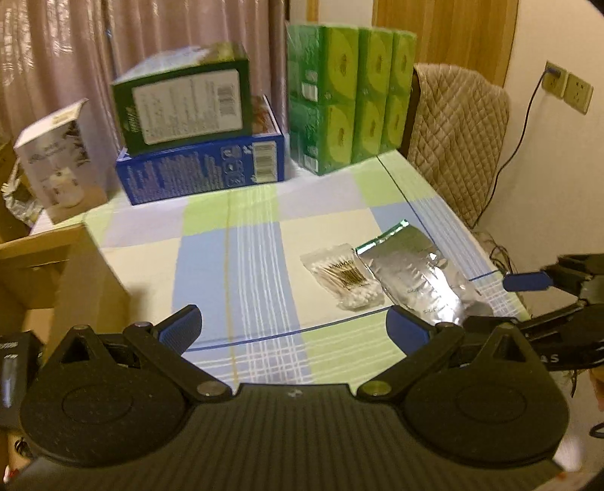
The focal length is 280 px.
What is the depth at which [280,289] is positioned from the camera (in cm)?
33.2

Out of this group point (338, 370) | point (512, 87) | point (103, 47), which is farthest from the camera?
point (103, 47)

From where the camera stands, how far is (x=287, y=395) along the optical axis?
5.8cm

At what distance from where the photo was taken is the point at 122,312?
0.920 ft

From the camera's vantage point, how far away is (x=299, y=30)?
343 millimetres

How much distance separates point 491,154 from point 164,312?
93.6 cm

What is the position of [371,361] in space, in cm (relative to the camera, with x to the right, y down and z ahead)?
(8.0, 12.8, 26.8)

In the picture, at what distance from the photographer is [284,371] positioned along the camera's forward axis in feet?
0.860

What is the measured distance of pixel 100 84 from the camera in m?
0.988

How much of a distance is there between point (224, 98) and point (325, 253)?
10.15 inches

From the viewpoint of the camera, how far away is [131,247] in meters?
0.372

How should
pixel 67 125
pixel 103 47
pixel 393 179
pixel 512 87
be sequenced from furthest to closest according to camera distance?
pixel 103 47 → pixel 512 87 → pixel 393 179 → pixel 67 125

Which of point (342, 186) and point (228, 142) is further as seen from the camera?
point (342, 186)

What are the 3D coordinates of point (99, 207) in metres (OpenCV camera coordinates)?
(-0.366, -0.059, 0.436)

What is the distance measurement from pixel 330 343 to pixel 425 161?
22.23 inches

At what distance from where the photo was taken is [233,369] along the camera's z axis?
0.262 meters

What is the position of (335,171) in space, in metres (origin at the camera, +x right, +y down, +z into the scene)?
(0.075, -0.125, 0.507)

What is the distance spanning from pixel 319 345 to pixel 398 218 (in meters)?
0.241

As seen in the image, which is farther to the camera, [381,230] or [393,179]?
[393,179]

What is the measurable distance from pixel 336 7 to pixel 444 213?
2.043 ft

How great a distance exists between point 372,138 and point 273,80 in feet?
3.216

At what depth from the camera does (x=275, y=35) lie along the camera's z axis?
1.060 metres

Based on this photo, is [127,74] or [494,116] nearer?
[127,74]
